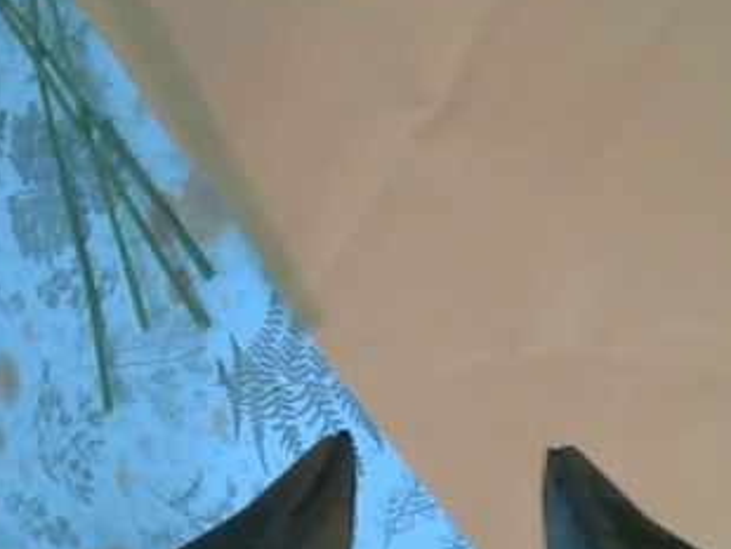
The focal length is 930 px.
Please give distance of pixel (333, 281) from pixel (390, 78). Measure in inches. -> 3.9
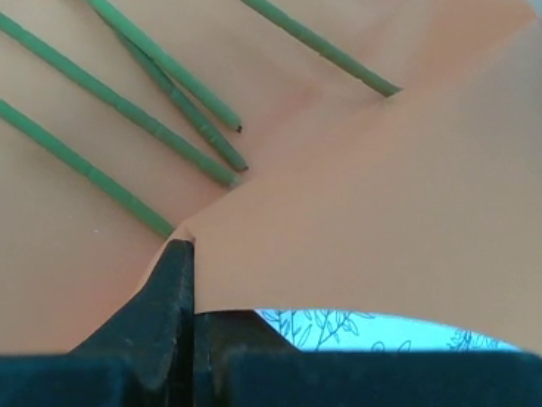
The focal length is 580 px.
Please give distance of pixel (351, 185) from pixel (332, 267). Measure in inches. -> 1.2
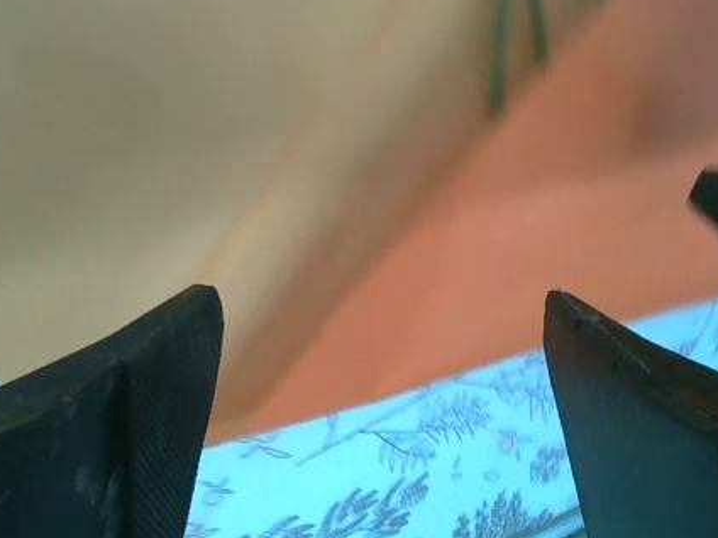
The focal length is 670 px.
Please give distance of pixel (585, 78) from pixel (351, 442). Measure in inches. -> 6.9
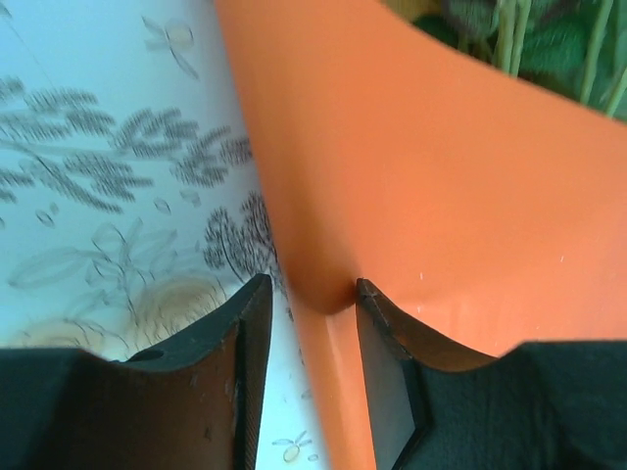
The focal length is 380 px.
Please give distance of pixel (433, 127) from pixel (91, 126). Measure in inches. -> 5.3
